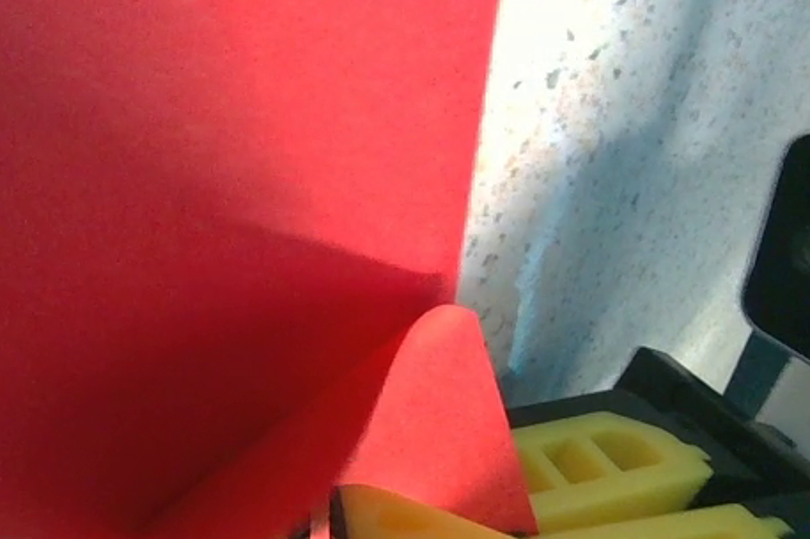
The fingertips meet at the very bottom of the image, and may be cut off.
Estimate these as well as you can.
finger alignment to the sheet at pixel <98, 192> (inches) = left by 0.7; up by 2.1
